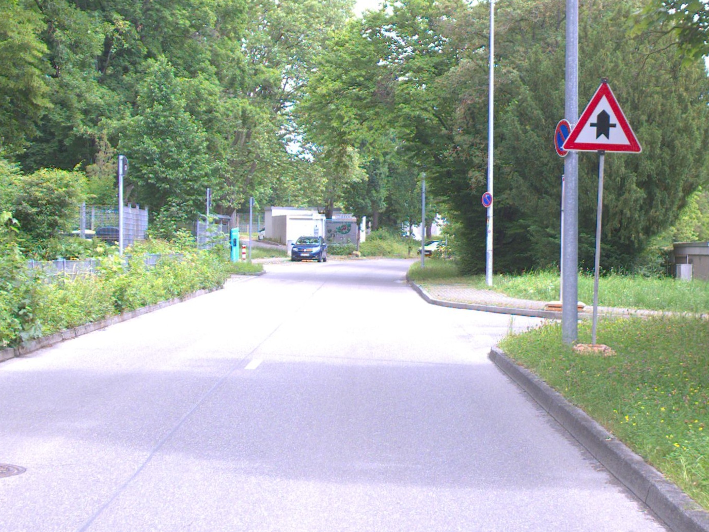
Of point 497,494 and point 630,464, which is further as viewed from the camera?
point 630,464

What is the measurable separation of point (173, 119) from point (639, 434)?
63.0m

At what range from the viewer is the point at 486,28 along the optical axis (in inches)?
2280

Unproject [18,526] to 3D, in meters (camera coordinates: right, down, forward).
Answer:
(-1.69, 1.30, 8.94)

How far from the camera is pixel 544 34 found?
193ft

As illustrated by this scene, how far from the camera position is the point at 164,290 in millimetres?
32923

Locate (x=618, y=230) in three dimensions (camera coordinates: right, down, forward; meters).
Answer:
(7.86, -1.06, 52.55)

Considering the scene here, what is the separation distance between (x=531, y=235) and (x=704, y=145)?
1638 cm

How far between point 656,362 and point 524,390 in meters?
1.32

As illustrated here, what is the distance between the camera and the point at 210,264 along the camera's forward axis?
41.4 meters

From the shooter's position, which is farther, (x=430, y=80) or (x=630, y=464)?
(x=430, y=80)

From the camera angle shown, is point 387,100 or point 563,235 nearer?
point 563,235

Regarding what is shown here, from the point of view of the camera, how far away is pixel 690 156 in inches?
2000

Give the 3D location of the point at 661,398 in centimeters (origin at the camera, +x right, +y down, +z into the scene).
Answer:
(229, 98, 1321)

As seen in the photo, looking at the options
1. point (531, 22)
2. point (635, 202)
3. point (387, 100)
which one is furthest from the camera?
point (387, 100)

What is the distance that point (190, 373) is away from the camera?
59.9 feet

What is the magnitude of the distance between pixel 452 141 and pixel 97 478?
54314 mm

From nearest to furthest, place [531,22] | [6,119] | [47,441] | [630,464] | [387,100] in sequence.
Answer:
[630,464]
[47,441]
[6,119]
[531,22]
[387,100]

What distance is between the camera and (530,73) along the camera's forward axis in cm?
5622

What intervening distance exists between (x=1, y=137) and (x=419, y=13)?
20558 millimetres

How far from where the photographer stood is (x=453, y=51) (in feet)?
212

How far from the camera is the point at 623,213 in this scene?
52325 mm

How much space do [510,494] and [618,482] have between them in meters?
0.88
